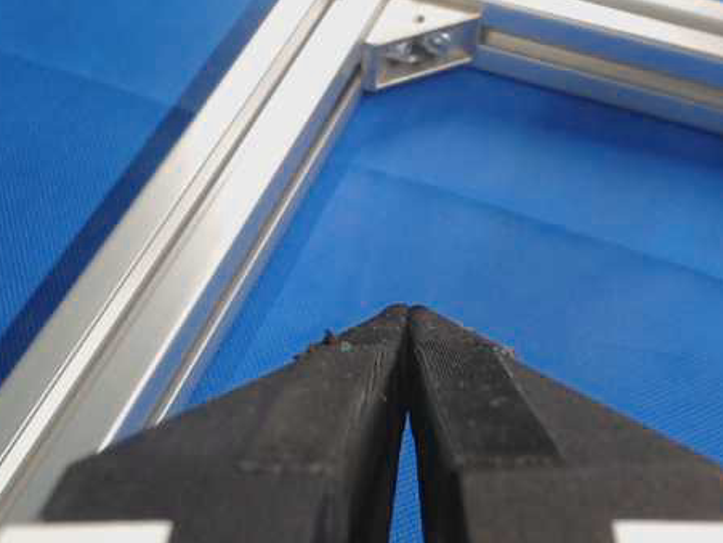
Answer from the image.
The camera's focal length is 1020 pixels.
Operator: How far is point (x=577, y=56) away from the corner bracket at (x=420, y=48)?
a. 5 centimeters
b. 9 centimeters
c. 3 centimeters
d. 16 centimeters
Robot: a.
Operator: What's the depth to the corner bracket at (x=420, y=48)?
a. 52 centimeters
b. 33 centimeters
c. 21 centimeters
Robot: b.
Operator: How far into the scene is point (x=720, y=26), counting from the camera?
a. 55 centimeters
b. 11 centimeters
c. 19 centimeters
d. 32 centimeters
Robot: d.
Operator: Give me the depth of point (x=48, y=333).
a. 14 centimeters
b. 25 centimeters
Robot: b.
